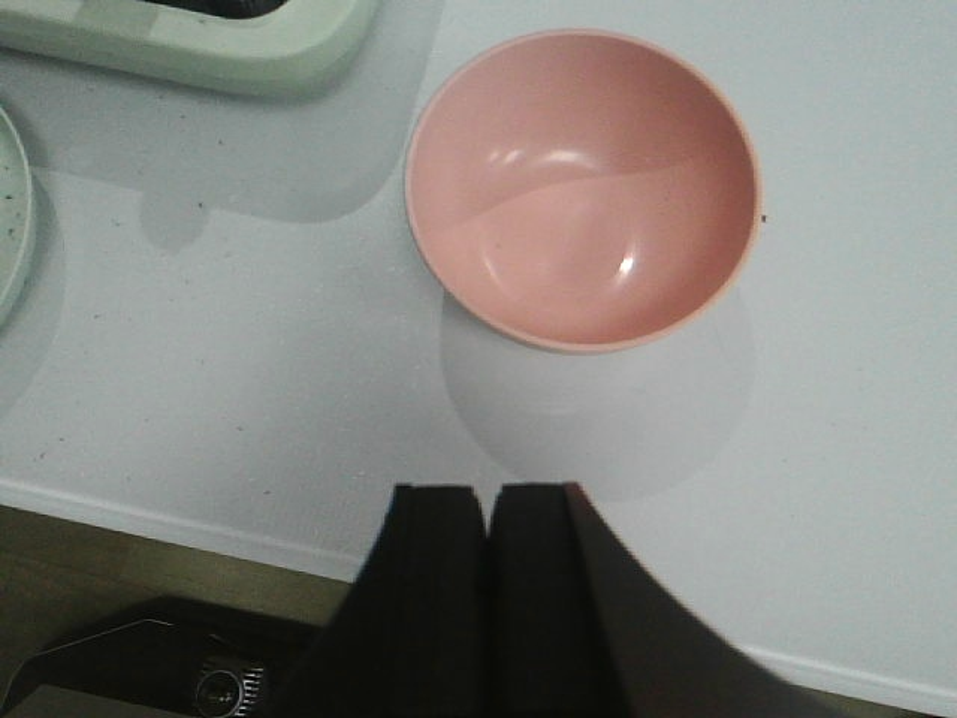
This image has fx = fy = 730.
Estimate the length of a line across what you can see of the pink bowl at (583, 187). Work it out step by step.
True size ≈ 13.3 cm
Edge pixels: (405, 190), (758, 190)
Apparent size = 758 - 405 = 353 px
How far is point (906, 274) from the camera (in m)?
0.324
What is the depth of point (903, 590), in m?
0.286
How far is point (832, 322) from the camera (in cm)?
31.7
